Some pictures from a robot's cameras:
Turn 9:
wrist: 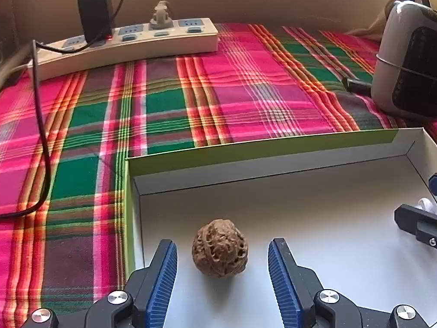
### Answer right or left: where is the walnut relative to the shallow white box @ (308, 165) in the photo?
left

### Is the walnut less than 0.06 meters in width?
yes

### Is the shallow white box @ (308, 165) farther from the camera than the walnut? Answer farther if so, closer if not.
farther

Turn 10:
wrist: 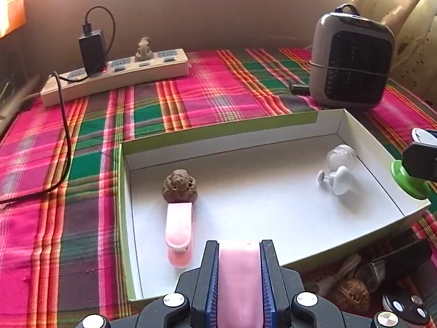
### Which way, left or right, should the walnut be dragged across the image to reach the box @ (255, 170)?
right

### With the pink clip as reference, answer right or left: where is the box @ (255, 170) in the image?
right

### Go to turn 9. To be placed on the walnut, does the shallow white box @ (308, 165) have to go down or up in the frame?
down

